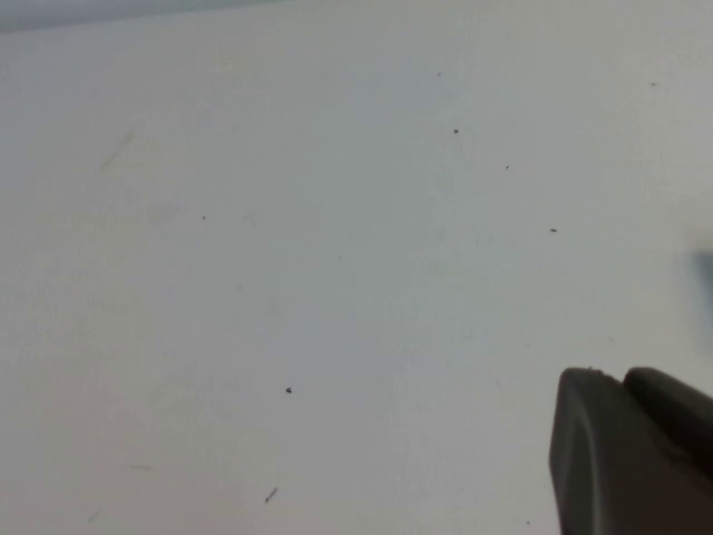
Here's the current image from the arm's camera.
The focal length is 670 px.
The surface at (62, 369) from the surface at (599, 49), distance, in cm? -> 39.3 centimeters
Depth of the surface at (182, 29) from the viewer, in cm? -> 56.5 centimeters
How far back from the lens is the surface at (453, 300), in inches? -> 13.3 inches
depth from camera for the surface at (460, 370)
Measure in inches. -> 12.2 inches
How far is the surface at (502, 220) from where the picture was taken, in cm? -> 37.0 centimeters
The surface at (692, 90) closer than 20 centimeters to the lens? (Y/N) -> N
